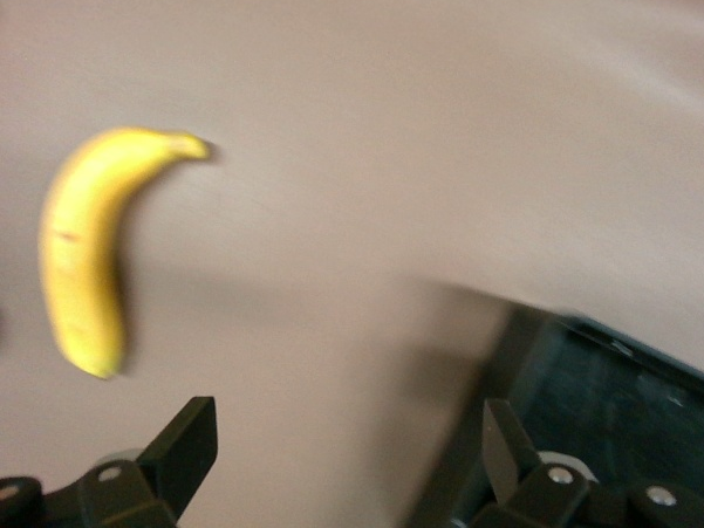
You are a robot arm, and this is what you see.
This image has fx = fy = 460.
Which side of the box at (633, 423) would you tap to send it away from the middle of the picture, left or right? left
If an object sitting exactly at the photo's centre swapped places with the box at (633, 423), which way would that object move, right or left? right
